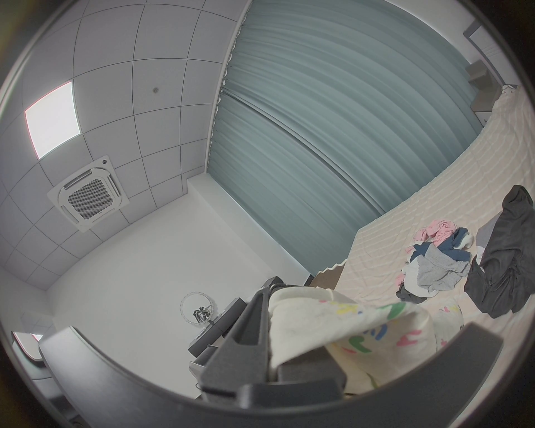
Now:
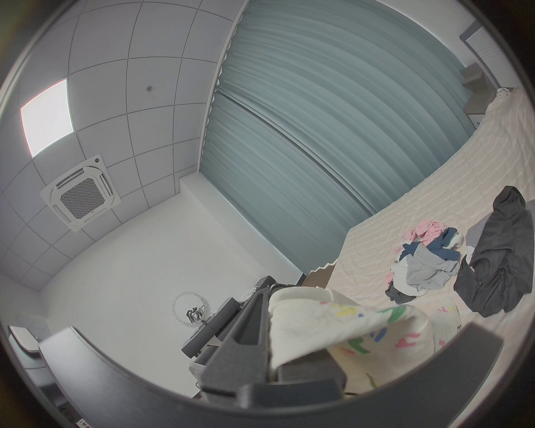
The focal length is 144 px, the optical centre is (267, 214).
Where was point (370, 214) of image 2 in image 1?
[379, 214]
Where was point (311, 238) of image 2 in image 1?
[319, 239]
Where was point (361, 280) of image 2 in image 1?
[371, 281]
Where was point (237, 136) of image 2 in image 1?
[244, 137]
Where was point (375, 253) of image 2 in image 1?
[385, 254]
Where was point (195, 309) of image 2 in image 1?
[201, 309]
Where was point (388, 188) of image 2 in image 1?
[397, 187]
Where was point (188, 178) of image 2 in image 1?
[195, 179]
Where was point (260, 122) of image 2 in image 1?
[267, 122]
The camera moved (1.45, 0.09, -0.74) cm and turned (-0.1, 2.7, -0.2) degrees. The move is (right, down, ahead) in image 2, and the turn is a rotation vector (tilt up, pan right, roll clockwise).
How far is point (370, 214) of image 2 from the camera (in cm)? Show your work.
Match in image 1: (379, 214)
Lens distortion: too large to triangulate
Depth by eye ≈ 131.8 cm
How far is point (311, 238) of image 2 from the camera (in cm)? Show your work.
Match in image 1: (319, 239)
Lens distortion: small
Corrected for the turn = (319, 239) rotated by (0.1, -2.7, 0.2) degrees = (311, 239)
Shift in y = 239 - 238 = 1 px, too small to triangulate
Depth by eye ≈ 199.3 cm
